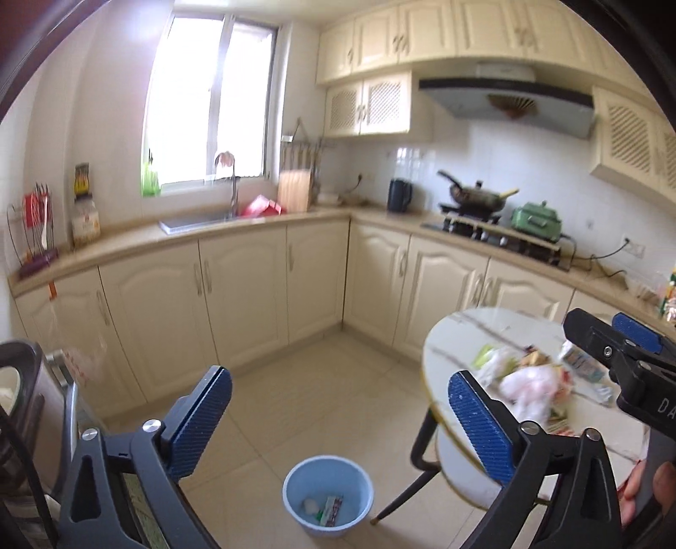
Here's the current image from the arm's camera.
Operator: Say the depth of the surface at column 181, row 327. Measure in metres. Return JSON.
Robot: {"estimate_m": 1.09}
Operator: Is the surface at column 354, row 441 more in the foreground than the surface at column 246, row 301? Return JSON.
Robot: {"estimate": true}
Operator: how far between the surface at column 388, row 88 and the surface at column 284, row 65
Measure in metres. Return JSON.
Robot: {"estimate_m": 0.84}
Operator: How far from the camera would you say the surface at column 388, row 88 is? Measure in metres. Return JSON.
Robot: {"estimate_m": 1.43}
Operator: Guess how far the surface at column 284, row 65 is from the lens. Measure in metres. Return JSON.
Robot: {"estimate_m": 1.48}
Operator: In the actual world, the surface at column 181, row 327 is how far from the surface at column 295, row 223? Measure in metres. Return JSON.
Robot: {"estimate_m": 0.77}
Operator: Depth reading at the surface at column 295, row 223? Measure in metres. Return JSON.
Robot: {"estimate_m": 1.36}
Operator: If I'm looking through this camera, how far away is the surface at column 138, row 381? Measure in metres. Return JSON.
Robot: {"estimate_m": 0.98}
